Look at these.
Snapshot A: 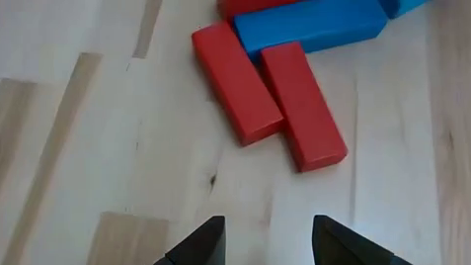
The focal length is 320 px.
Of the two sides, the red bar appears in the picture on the right.
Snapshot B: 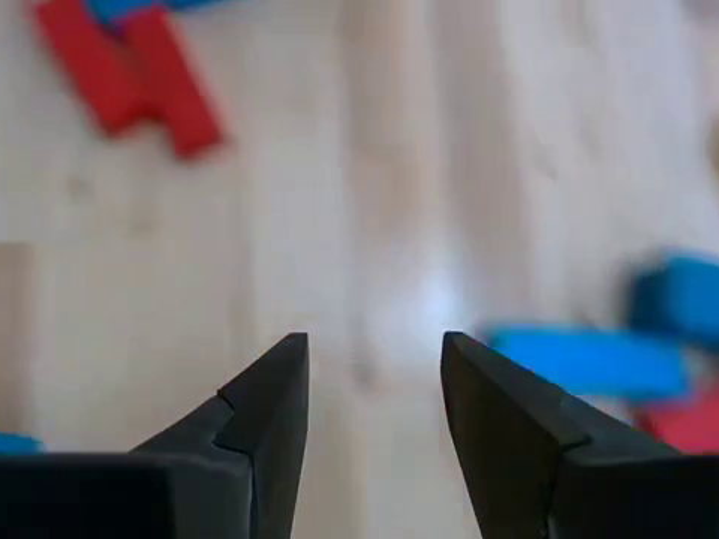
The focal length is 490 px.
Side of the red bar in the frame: left.
